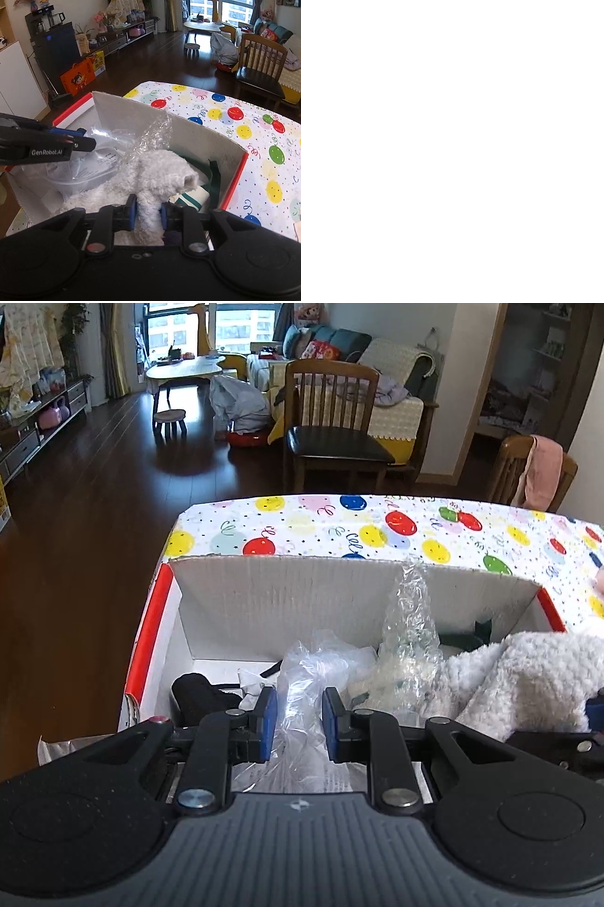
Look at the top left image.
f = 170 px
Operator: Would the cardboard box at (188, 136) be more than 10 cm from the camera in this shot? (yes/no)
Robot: yes
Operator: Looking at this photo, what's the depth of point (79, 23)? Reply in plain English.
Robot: The depth of point (79, 23) is 191.7 cm.
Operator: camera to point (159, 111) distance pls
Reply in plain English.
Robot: The z-distance from the camera to point (159, 111) is 24.2 cm.
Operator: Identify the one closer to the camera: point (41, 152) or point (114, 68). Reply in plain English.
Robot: In this photo, of point (41, 152) and point (114, 68), the one closer to the camera is point (41, 152).
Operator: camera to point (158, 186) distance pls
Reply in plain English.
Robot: The camera is separated from point (158, 186) by 11.9 cm.
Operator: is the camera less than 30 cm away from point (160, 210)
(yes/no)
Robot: yes
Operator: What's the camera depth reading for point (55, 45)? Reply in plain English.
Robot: Point (55, 45) lies at roughly 146.3 cm from the camera.
